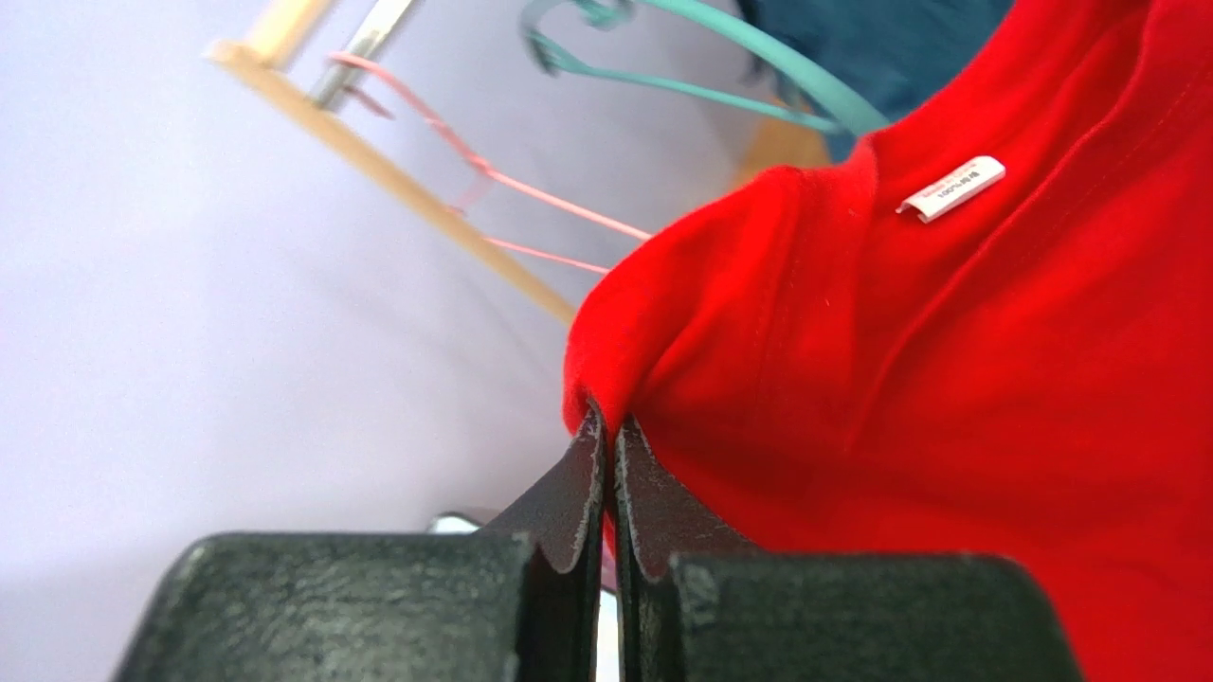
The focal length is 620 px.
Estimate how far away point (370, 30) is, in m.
0.314
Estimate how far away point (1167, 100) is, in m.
0.172
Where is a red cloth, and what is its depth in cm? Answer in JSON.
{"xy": [912, 386], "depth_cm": 17.8}
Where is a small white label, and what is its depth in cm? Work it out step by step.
Location: (983, 171)
Endpoints: (918, 211), (998, 162)
Size in the image = √((998 − 918)² + (211 − 162)²) = 94 px
Actual size ≈ 2.8 cm
Depth = focal length × actual size ÷ size in the image = 620 × 2.8 ÷ 94 = 18.5 cm
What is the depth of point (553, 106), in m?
0.720
